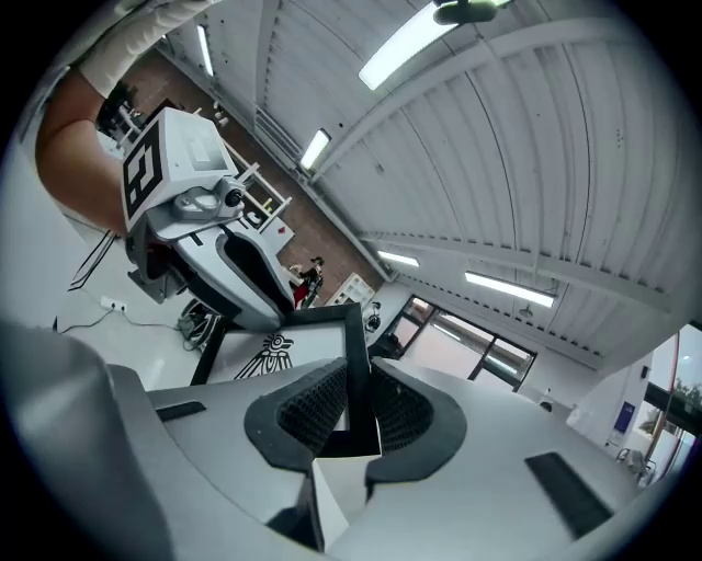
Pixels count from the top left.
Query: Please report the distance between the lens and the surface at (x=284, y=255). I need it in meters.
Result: 4.06 m
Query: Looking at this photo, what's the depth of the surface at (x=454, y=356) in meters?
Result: 3.27 m
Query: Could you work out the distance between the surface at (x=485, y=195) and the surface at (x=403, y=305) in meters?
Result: 3.87 m
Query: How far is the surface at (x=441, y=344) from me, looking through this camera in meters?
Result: 3.67 m
